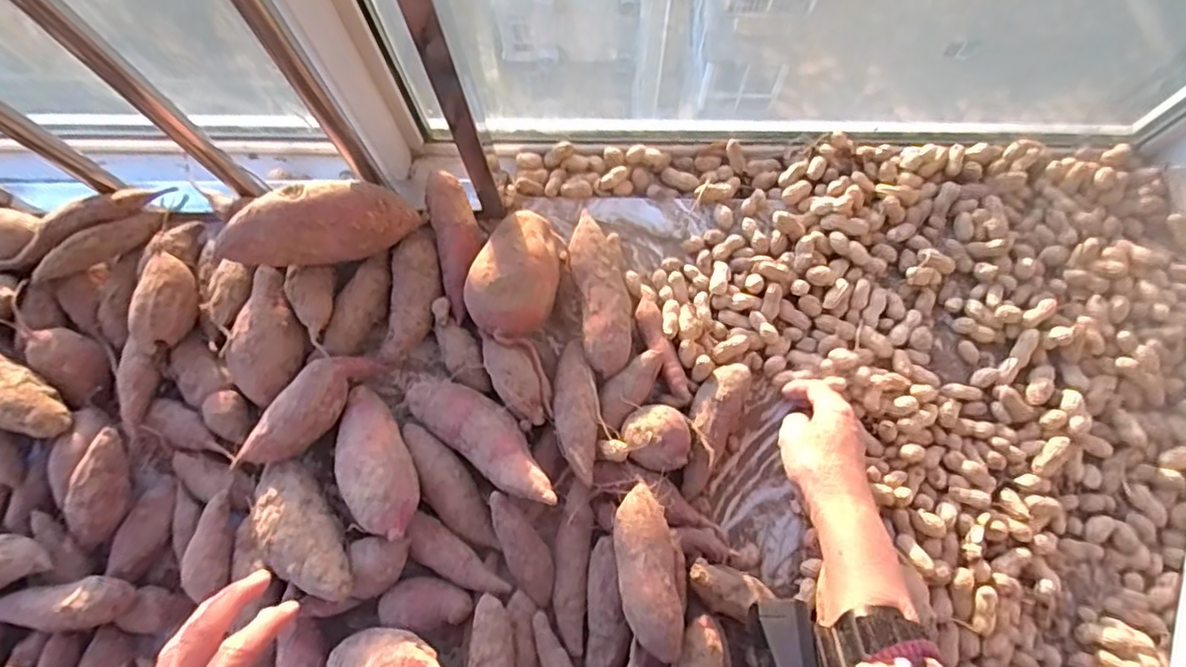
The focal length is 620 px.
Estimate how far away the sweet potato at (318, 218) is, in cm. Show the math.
Opposite edges: (220, 231), (422, 222)
Physical span ≈ 17.5 cm
Span in the image = √((422 − 220)² + (231 − 222)²) = 202 px
Distance = focal length × physical span / span in the image = 620 × 17.5 / 202 = 53.7 cm
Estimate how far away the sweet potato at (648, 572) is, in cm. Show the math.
Opposite edges: (642, 481), (663, 662)
Physical span ≈ 13.9 cm
Span in the image = √((663 − 642)² + (662 − 481)²) = 182 px
Distance = focal length × physical span / span in the image = 620 × 13.9 / 182 = 47.4 cm
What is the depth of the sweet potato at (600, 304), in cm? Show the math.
Opposite edges: (585, 210), (612, 376)
Physical span ≈ 15.5 cm
Span in the image = √((612 − 585)² + (376 − 210)²) = 168 px
Distance = focal length × physical span / span in the image = 620 × 15.5 / 168 = 57.2 cm
